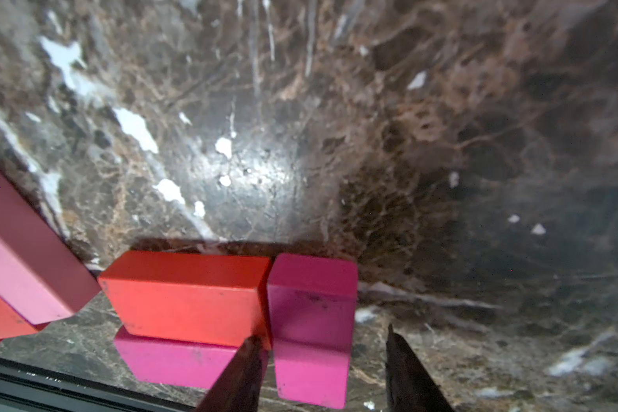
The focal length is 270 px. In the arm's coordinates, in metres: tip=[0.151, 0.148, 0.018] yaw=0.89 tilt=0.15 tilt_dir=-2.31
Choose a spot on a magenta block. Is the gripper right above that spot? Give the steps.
Magenta block: at (310, 312)
Spot straight below the gripper: (323, 346)
Error right in the image: about -0.004 m
Error up in the image: about 0.020 m
Image right, in the arm's axes = (cos(yaw), sin(yaw)) = (cos(0.89), sin(0.89)) = (0.629, 0.777)
Image up, in the arm's axes = (-sin(yaw), cos(yaw)) = (-0.777, 0.629)
Move = error right * image right + error up * image up = -0.004 * (0.629, 0.777) + 0.020 * (-0.777, 0.629) = (-0.018, 0.009) m
New position = tip + move = (0.151, 0.148) + (-0.018, 0.009) = (0.133, 0.157) m
Length of the move = sqrt((-0.018)^2 + 0.009^2) = 0.02012 m
Lined up (within 0.02 m)? 0.02012 >= 0.02, so no
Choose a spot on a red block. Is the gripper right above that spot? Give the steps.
Red block: at (189, 296)
Spot straight below the gripper: (323, 346)
Error right in the image: about -0.046 m
Error up in the image: about 0.019 m
Image right, in the arm's axes = (cos(yaw), sin(yaw)) = (cos(0.89), sin(0.89)) = (0.629, 0.777)
Image up, in the arm's axes = (-sin(yaw), cos(yaw)) = (-0.777, 0.629)
Move = error right * image right + error up * image up = -0.046 * (0.629, 0.777) + 0.019 * (-0.777, 0.629) = (-0.044, -0.024) m
New position = tip + move = (0.151, 0.148) + (-0.044, -0.024) = (0.107, 0.124) m
Length of the move = sqrt((-0.044)^2 + (-0.024)^2) = 0.050 m
Lined up (within 0.02 m)? 0.050 >= 0.02, so no
